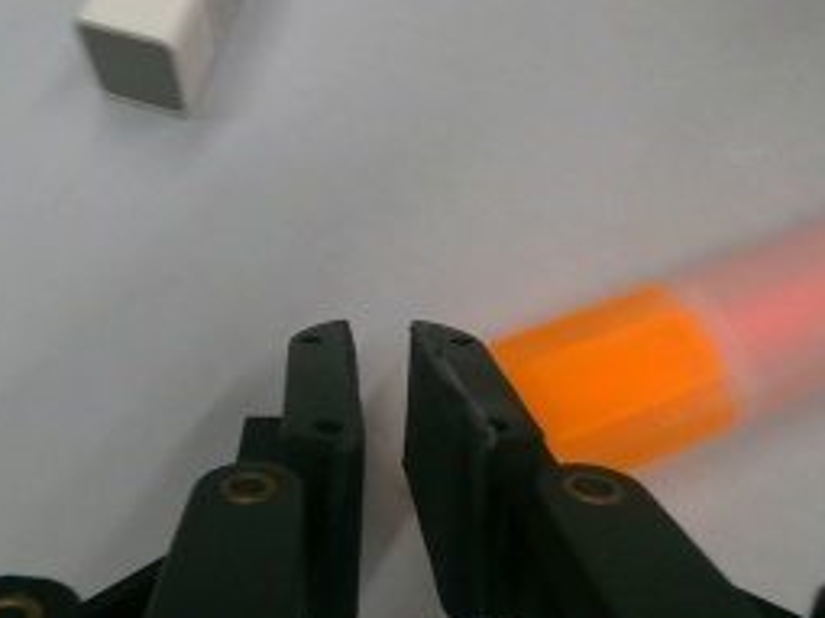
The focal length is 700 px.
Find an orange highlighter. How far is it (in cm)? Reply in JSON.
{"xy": [700, 351], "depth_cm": 11.0}
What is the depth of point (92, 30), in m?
0.122
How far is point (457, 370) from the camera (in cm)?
8.6
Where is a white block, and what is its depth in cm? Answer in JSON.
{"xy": [150, 27], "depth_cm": 12.1}
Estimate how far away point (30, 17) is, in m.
0.146
